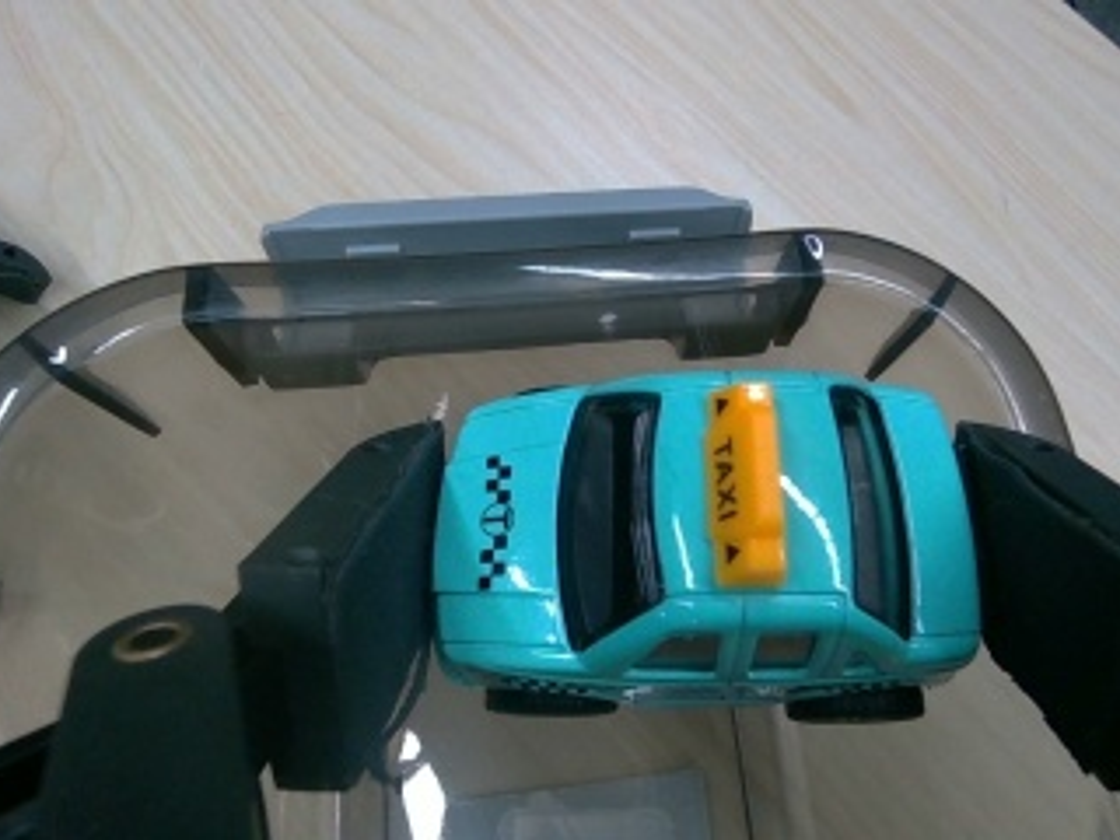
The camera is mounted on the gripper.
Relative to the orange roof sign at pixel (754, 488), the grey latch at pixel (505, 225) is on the left in the image.
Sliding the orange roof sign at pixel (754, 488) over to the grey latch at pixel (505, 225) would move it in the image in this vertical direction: up.
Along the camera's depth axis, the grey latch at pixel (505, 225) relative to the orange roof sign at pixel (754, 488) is farther.
